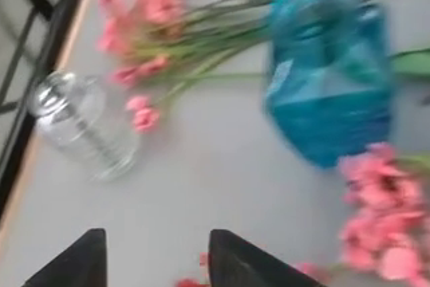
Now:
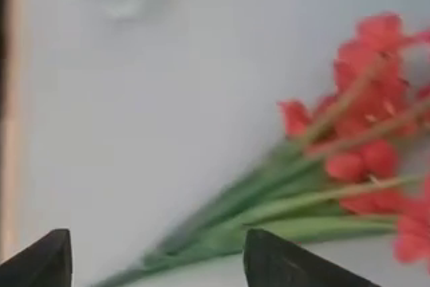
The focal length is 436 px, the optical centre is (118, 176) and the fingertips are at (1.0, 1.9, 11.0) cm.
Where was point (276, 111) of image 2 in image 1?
[171, 285]
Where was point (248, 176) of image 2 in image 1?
out of view
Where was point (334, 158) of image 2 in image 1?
out of view
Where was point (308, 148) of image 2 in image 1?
out of view
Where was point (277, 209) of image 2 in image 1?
out of view
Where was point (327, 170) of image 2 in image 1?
out of view
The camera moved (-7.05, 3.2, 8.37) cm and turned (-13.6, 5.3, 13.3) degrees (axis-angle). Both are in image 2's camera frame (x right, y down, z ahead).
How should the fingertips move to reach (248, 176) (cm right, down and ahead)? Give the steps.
Same point in image 1: out of view, so can't triangulate
Depth by eye ≈ 25.3 cm
Right of the camera = (x - centre x) × depth / focal length = (248 - 118) × 25.3 / 436 = 7.5 cm
Down from the camera = (y - centre y) × depth / focal length = (176 - 176) × 25.3 / 436 = 0.0 cm
Offset = (right, down, depth) - fingertips = (7.5, 0.0, 25.3) - (1.0, 1.9, 11.0) = (6.5, -1.9, 14.3) cm
Between the fingers? no
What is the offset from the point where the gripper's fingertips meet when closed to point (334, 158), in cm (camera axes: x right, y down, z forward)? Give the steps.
Same point in image 1: out of view, so can't triangulate
Depth by eye ≈ 21.3 cm
Right of the camera = (x - centre x) × depth / focal length = (334 - 118) × 21.3 / 436 = 10.6 cm
Down from the camera = (y - centre y) × depth / focal length = (158 - 176) × 21.3 / 436 = -0.9 cm
Offset = (right, down, depth) - fingertips = (10.6, -0.9, 21.3) - (1.0, 1.9, 11.0) = (9.6, -2.8, 10.3) cm
Between the fingers? no
